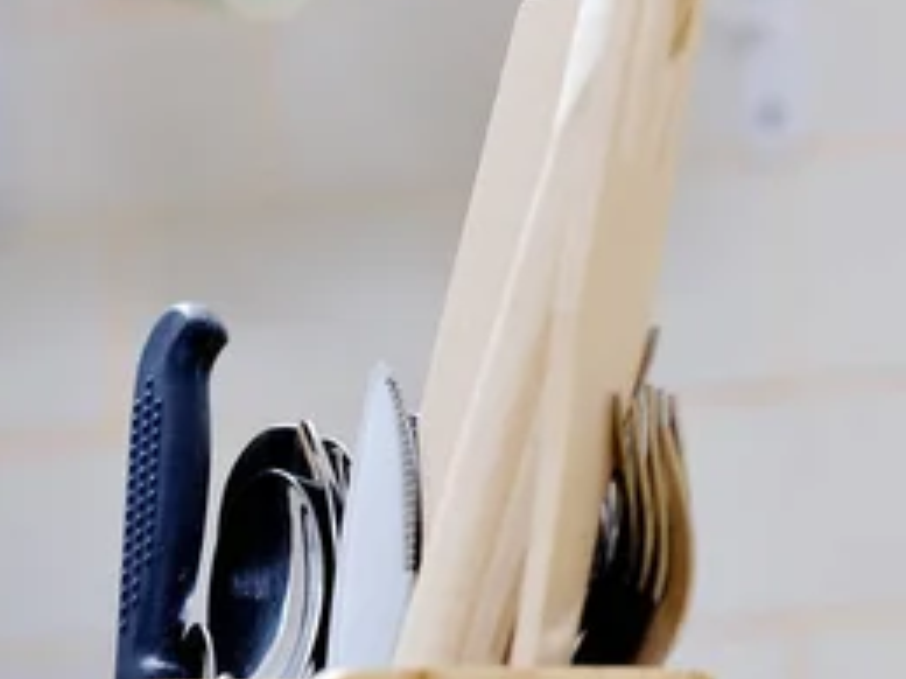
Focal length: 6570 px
**Please give distance of the kitchen utensil located at column 634, row 141 from the steel knife located at column 379, row 533. Reply in plain English.**
The segment joining the kitchen utensil located at column 634, row 141 and the steel knife located at column 379, row 533 has a length of 10 cm.

**Tell me the distance between the camera and the kitchen utensil located at column 634, row 141. Reply in plain English.**
The kitchen utensil located at column 634, row 141 is at a depth of 129 cm.

